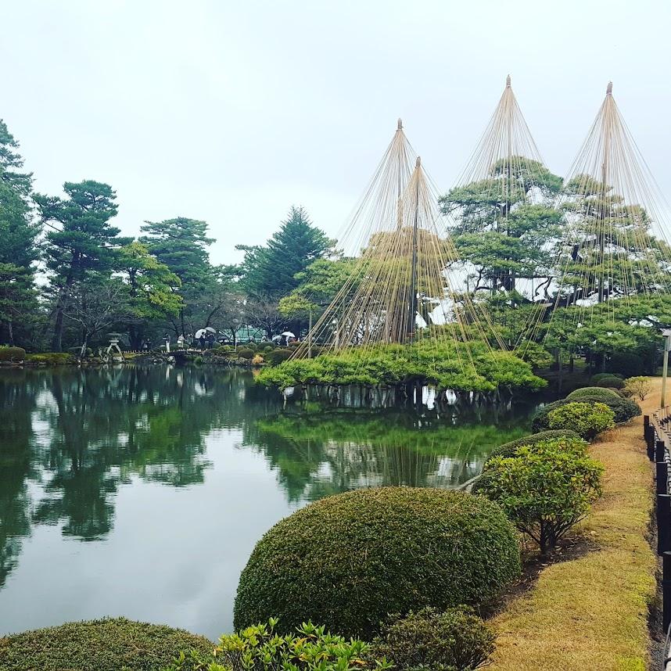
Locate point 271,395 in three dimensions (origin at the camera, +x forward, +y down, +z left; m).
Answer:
(23.25, 2.15, 2.29)

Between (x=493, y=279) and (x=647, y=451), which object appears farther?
(x=493, y=279)

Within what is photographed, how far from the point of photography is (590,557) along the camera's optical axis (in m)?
5.11

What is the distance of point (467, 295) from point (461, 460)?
8859mm

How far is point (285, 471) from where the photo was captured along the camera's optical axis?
1049 cm

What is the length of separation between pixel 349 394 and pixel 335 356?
5.71 metres

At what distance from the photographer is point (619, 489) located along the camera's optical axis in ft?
23.8

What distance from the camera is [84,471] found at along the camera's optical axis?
10.0 metres

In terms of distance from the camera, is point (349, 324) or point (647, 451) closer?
point (647, 451)

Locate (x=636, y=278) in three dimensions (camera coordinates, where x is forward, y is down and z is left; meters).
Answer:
(21.97, -1.95, -10.23)

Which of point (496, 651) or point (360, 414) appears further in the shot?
point (360, 414)

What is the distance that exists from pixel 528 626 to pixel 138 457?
343 inches

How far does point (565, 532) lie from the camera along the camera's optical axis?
5.94m

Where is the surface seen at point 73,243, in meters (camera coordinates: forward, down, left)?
(35.41, -5.04, 14.38)

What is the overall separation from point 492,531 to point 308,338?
1636cm

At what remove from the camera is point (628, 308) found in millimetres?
20453

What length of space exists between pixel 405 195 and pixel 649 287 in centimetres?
906

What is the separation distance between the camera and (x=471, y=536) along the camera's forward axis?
158 inches

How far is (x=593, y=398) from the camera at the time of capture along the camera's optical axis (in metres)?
13.0

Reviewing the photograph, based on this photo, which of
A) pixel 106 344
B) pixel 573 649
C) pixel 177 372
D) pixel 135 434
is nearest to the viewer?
pixel 573 649

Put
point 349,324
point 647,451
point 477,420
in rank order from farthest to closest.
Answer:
point 349,324, point 477,420, point 647,451

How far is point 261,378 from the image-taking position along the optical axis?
19828mm

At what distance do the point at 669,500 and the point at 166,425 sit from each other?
39.7ft
